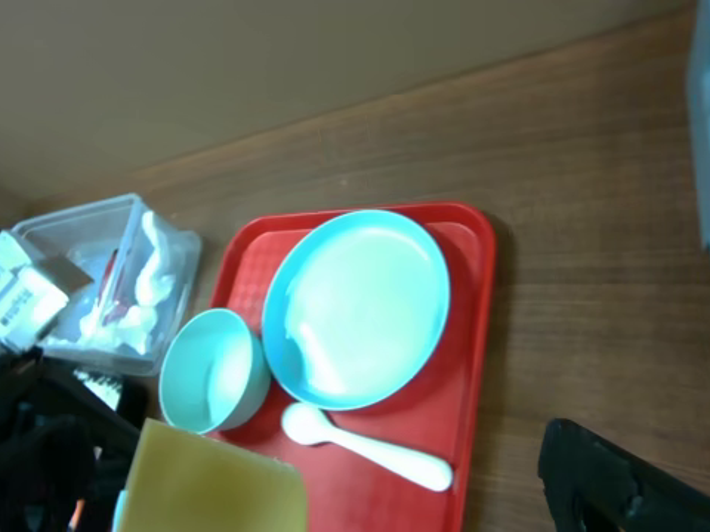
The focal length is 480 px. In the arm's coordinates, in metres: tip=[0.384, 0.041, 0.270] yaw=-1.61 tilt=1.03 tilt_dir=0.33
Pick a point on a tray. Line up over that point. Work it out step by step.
Tray: pixel (363, 500)
Where the gripper would land: (538, 500)
Error right in the image ~ -0.125 m
Error up in the image ~ 0.003 m
Image right, in the arm's axes = (cos(yaw), sin(yaw)) = (cos(-1.61), sin(-1.61)) = (-0.039, -0.999)
Image up, in the arm's axes = (-sin(yaw), cos(yaw)) = (0.999, -0.039)
Move = error right * image right + error up * image up = -0.125 * (-0.039, -0.999) + 0.003 * (0.999, -0.039) = (0.008, 0.125) m
New position = tip + move = (0.384, 0.041) + (0.008, 0.125) = (0.392, 0.166) m
Length of the move = sqrt(0.008**2 + 0.125**2) = 0.125 m
Lined up to begin with (within 0.02 m)? 0.125 >= 0.02, so no
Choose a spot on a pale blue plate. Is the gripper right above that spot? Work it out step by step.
Pale blue plate: pixel (355, 311)
Where the gripper would land: (538, 500)
Error right in the image ~ -0.124 m
Error up in the image ~ 0.159 m
Image right, in the arm's axes = (cos(yaw), sin(yaw)) = (cos(-1.61), sin(-1.61)) = (-0.039, -0.999)
Image up, in the arm's axes = (-sin(yaw), cos(yaw)) = (0.999, -0.039)
Move = error right * image right + error up * image up = -0.124 * (-0.039, -0.999) + 0.159 * (0.999, -0.039) = (0.164, 0.118) m
New position = tip + move = (0.384, 0.041) + (0.164, 0.118) = (0.548, 0.159) m
Length of the move = sqrt(0.164**2 + 0.118**2) = 0.202 m
Lined up (within 0.02 m)? 0.202 >= 0.02, so no
